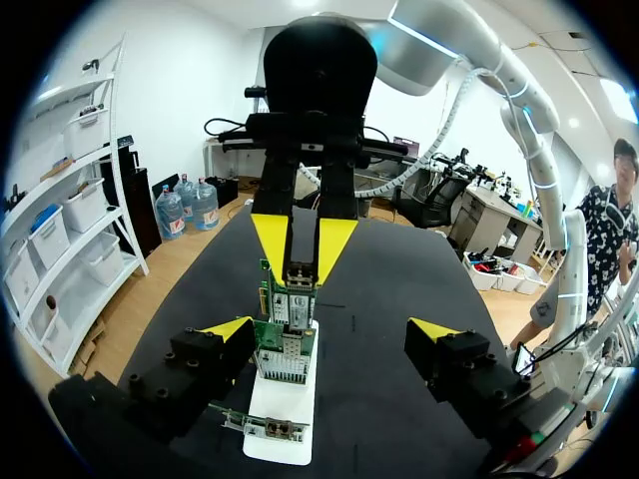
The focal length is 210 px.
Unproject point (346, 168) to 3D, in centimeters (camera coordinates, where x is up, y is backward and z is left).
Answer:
(5.4, -14.2, -1.2)

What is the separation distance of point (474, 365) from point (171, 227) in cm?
211.6

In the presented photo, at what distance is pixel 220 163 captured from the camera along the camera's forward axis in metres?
2.66

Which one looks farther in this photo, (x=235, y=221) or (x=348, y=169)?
(x=235, y=221)

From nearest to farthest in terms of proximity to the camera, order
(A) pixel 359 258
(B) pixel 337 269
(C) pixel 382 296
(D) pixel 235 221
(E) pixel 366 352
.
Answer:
(E) pixel 366 352
(C) pixel 382 296
(B) pixel 337 269
(A) pixel 359 258
(D) pixel 235 221

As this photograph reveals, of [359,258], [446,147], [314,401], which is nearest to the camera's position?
[314,401]

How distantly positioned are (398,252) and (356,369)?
1.138 ft

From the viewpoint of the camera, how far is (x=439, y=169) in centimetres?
219.6

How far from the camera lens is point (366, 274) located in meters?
0.45

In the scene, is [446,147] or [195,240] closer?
[195,240]

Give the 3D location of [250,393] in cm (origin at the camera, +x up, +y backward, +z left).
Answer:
(-19.5, -20.8, 10.3)

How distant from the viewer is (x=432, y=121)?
7.820 feet

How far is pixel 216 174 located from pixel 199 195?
4.217 ft

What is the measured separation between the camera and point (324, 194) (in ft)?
0.45

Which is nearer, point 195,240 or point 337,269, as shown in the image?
point 337,269

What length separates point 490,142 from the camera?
86.44 inches

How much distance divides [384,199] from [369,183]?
0.37m

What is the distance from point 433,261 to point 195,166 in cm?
277.1

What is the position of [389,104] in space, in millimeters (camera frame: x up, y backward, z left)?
(1969, -2401, -853)

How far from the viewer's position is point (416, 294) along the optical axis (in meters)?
0.41

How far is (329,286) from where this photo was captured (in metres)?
0.40

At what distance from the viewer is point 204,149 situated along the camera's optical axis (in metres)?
2.19

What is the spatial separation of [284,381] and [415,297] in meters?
0.31
